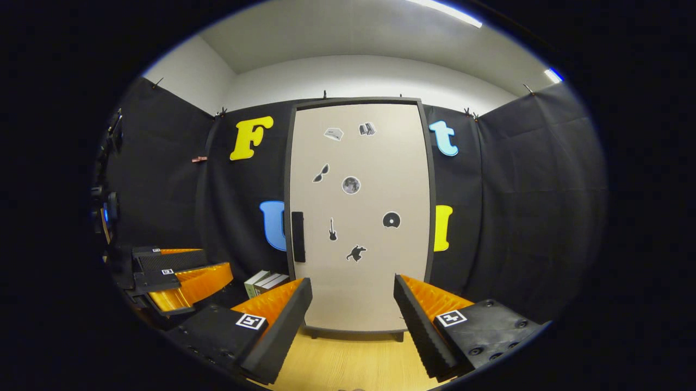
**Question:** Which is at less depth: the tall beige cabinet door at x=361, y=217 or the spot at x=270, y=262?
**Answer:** the tall beige cabinet door at x=361, y=217

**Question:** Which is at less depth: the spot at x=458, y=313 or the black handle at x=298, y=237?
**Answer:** the spot at x=458, y=313

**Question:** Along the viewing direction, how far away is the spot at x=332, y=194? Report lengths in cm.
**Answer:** 41.9 centimetres

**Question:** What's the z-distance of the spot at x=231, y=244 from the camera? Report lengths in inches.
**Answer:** 34.0 inches

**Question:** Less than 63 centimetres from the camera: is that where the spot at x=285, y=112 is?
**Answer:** nope

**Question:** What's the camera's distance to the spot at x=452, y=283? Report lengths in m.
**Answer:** 0.921 metres

